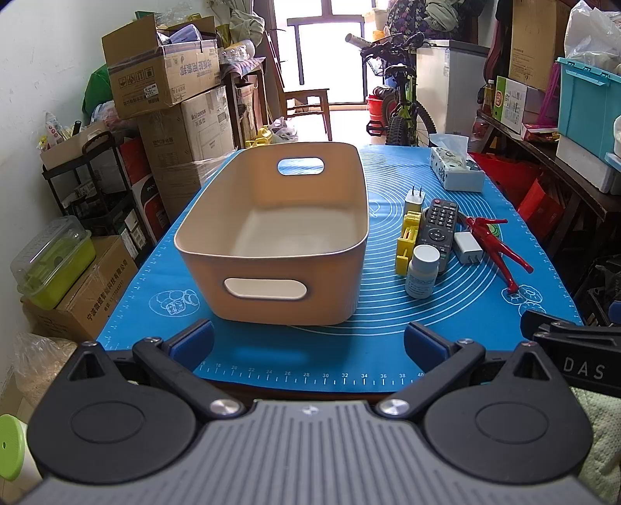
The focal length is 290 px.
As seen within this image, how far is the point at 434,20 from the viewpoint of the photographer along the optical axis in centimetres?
134.2

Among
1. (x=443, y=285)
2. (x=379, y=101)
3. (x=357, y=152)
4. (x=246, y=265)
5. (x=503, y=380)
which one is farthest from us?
(x=379, y=101)

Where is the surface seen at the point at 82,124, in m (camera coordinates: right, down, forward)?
(-1.150, -0.645, 0.997)

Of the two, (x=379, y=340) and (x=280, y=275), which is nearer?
(x=280, y=275)

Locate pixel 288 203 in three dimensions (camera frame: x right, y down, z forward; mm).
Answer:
(-42, -91, 520)

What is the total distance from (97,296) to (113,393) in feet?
3.29

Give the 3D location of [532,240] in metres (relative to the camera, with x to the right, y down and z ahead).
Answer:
(0.392, -0.023, 0.402)

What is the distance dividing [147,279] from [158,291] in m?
0.04

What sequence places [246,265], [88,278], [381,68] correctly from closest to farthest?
[246,265] → [88,278] → [381,68]

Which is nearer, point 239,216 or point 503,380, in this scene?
point 503,380

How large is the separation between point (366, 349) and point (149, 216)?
121.2cm

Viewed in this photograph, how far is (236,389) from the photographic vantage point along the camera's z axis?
269 mm

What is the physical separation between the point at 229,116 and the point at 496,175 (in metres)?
1.26

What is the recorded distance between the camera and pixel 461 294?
336 millimetres

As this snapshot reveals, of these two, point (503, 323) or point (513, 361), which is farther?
point (503, 323)

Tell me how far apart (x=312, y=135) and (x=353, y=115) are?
84.8 centimetres

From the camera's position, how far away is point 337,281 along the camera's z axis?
261 millimetres

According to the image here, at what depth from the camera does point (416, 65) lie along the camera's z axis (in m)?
1.70

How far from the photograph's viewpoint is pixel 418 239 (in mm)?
391

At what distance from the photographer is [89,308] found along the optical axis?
2.425 feet

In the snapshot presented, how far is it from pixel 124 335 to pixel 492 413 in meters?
0.40

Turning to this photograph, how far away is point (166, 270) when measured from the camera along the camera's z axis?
16.24 inches

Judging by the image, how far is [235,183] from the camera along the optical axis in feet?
1.45
